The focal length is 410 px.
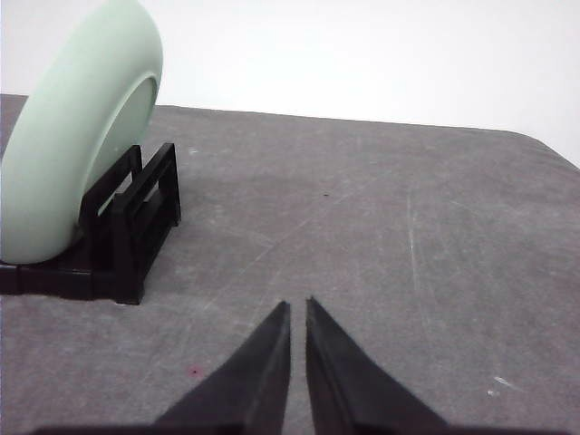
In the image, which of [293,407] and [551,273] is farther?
[551,273]

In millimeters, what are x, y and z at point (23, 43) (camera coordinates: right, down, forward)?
(-441, -277, 656)

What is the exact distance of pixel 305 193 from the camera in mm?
467

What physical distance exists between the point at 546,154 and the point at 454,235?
1.142ft

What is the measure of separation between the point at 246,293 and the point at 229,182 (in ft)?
0.63

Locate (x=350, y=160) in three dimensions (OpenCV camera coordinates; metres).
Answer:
(0.072, -0.076, 0.560)

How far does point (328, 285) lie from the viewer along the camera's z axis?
1.090 ft

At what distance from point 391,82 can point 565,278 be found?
0.44 m

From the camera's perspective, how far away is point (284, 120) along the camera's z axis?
0.69 meters

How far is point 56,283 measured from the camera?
29.0cm

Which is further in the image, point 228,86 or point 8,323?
point 228,86

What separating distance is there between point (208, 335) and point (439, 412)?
15.1 centimetres

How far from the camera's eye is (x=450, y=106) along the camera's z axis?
0.71 m

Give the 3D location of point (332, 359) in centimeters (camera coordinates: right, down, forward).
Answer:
(0.7, 3.1, 8.8)

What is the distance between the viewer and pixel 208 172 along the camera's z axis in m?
0.49

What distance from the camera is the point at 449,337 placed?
0.29 meters

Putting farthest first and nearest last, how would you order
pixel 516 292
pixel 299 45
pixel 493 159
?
pixel 299 45 → pixel 493 159 → pixel 516 292

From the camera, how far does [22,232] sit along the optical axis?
0.23m

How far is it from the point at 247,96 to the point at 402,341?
1.761ft

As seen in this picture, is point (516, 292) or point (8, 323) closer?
point (8, 323)

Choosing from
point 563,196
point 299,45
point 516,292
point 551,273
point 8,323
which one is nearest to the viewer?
point 8,323

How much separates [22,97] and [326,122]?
0.51 metres

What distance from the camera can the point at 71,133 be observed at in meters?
0.22
